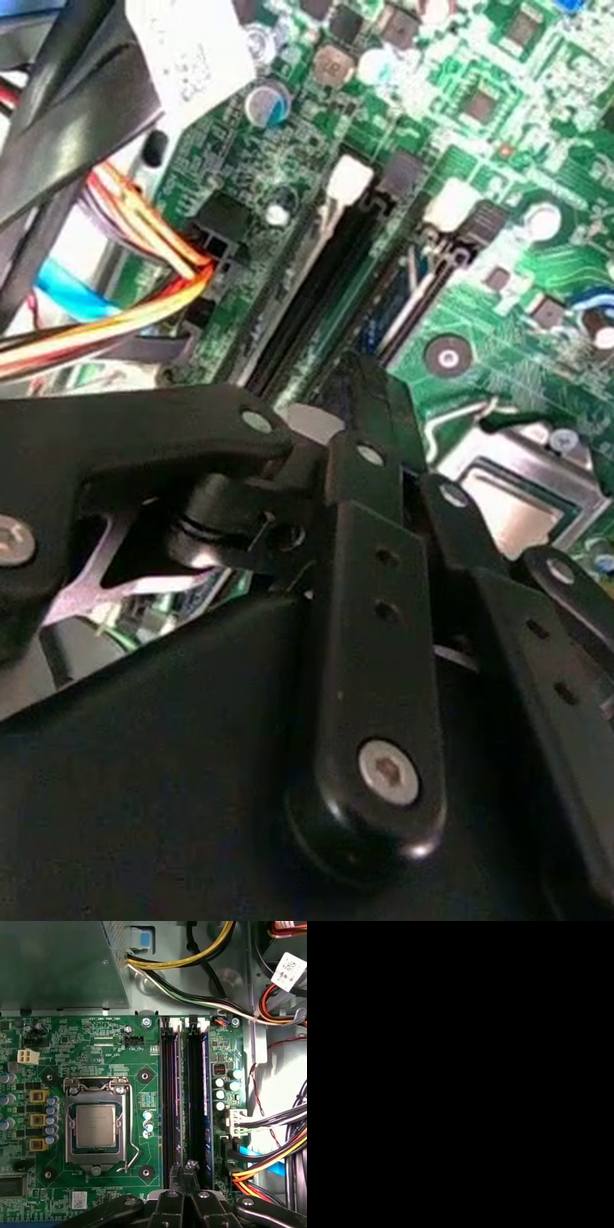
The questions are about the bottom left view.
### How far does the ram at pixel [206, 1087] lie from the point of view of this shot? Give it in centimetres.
18.4 cm

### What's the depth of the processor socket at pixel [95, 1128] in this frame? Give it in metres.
0.192 m

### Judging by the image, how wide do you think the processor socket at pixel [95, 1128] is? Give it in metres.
0.030 m

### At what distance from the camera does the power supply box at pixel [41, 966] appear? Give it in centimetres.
14.3 cm

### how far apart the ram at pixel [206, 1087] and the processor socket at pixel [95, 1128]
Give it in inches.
3.5 in

